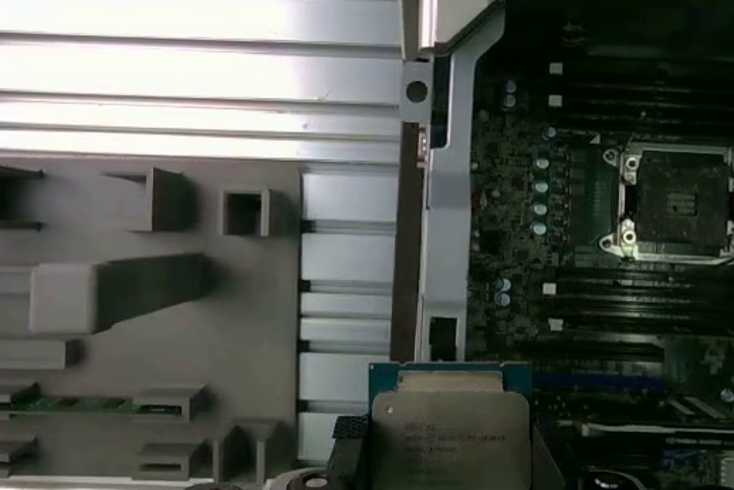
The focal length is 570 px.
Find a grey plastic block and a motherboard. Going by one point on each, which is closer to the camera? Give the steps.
Grey plastic block: at (75, 297), depth ≈ 22.9 cm
Motherboard: at (672, 215), depth ≈ 35.7 cm
Comparison: 22.9 < 35.7
Closer: grey plastic block
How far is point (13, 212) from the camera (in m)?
0.370
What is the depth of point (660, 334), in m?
0.356
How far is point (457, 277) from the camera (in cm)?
20.6
